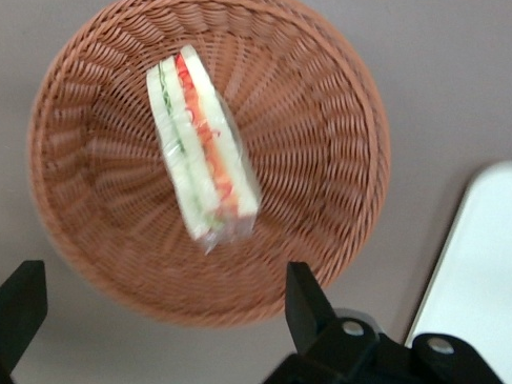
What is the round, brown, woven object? It is a wicker basket.
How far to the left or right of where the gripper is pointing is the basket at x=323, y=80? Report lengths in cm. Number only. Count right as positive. +11.4
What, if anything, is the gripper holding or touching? Nothing.
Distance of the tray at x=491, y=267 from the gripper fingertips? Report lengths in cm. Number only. 38.1
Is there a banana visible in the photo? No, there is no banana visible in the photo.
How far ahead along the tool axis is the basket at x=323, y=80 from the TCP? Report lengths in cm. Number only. 18.3
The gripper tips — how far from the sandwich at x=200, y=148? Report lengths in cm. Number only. 12.4
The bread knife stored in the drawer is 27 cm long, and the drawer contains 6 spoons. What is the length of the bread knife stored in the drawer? The bread knife is 27 cm long.
